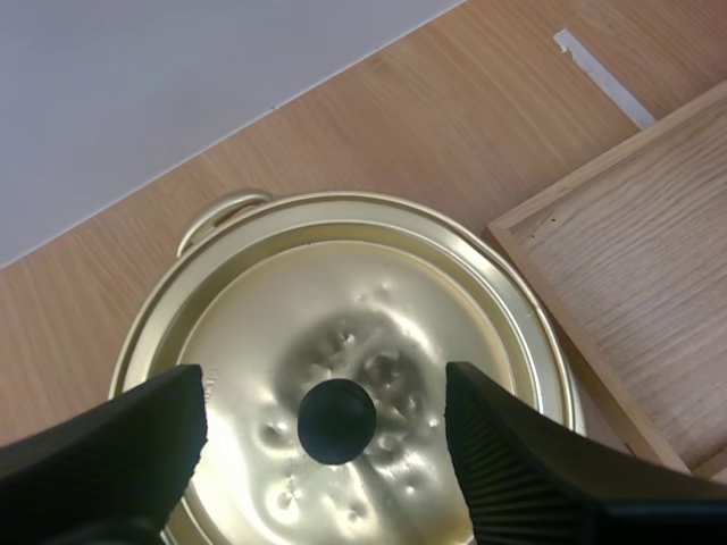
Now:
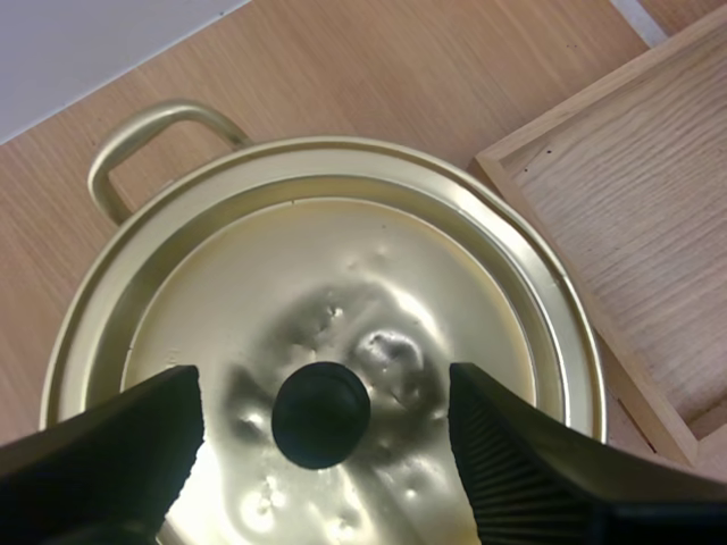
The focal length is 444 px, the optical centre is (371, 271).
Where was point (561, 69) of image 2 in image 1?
[563, 148]
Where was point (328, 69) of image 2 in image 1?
[361, 152]
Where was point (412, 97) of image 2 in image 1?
[433, 174]
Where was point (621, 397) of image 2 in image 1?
[628, 441]
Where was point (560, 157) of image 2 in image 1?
[563, 224]
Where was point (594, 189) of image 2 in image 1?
[595, 252]
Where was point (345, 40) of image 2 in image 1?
[376, 127]
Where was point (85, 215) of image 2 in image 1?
[156, 274]
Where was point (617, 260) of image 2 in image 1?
[618, 315]
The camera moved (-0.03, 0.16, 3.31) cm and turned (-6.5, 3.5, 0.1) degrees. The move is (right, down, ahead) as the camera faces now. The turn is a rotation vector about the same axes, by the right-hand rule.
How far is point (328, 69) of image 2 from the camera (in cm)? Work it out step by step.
Same point in image 1: (361, 152)
Lens distortion: small
Without the rotation = (361, 152) rotated by (6.5, -3.5, -0.1) degrees = (333, 96)
Shift in y = 96 - 69 = 27 px
Pixels from centre = 96 - 271 = -175 px
Depth = (focal length · move down - pixels from centre · move ahead) / shift = (444 · 0.16 - (-175) · 3.31) / 27 = (71.04 - (-579.25)) / 27 = 650.29 / 27 = 24.1 cm
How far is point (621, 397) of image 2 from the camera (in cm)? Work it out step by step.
Same point in image 1: (628, 441)
Lens distortion: small
Without the rotation = (628, 441) rotated by (6.5, -3.5, -0.1) degrees = (585, 381)
Shift in x = 585 - 621 = -36 px
Pixels from centre = 585 - 371 = 214 px
Depth = (focal length · move right - pixels from centre · move ahead) / shift = (444 · (-0.03) - 214 · 3.31) / (-36) = (-13.32 - 708.34) / (-36) = -721.66 / (-36) = 20.0 cm
